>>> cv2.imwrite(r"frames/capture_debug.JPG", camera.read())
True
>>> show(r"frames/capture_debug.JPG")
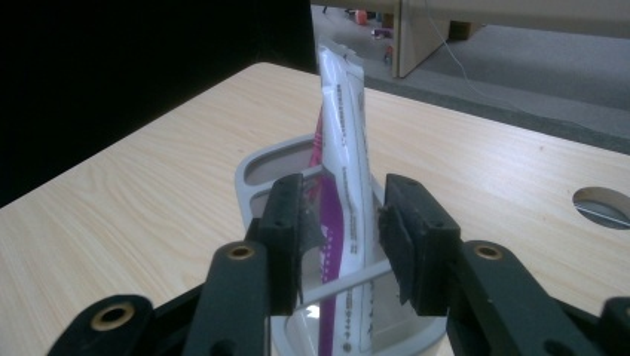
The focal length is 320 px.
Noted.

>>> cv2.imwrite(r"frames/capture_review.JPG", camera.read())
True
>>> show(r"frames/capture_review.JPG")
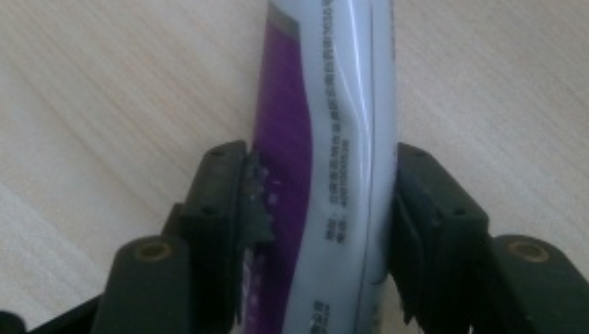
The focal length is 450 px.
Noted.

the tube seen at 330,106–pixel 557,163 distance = 79 mm
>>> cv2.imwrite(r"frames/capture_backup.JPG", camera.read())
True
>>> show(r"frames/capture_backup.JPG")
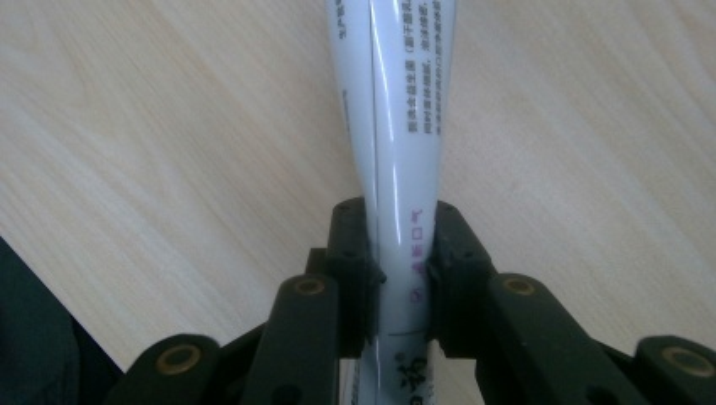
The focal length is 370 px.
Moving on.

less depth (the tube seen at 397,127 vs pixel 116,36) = the tube seen at 397,127
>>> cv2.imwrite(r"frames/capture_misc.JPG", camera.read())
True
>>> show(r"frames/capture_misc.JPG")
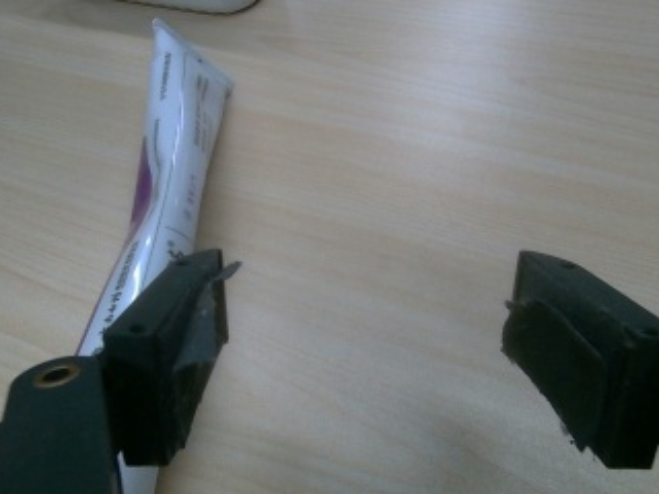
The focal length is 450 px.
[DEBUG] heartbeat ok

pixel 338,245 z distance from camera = 169 mm
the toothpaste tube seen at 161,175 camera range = 150 mm
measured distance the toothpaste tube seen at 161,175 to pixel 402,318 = 94 mm
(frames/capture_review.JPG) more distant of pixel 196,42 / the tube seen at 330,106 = pixel 196,42
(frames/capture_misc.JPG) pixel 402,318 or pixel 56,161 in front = pixel 402,318
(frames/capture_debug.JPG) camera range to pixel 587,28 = 1112 mm
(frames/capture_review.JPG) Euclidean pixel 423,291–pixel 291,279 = 21 mm
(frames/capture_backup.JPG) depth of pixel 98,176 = 149 mm
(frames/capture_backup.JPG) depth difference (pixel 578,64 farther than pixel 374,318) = 61 mm
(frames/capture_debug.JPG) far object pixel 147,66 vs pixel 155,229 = pixel 147,66
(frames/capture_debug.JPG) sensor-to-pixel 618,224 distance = 278 mm
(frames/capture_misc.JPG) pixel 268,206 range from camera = 183 mm
